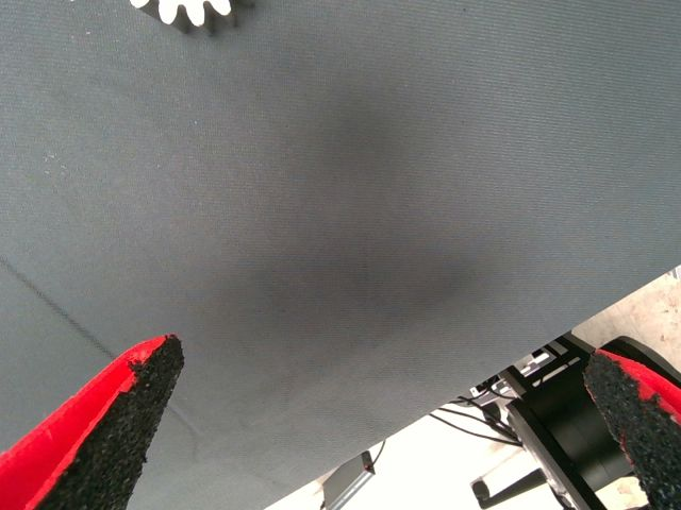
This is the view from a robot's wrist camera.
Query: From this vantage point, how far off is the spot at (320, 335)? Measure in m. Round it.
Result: 0.19 metres.
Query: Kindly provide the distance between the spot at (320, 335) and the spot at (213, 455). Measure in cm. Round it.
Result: 9 centimetres.
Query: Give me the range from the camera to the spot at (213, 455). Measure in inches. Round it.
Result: 8 inches.
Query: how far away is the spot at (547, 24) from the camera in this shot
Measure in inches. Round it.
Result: 6 inches.
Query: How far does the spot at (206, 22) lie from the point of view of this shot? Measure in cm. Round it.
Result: 13 centimetres.
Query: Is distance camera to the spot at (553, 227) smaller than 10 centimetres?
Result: Nope.
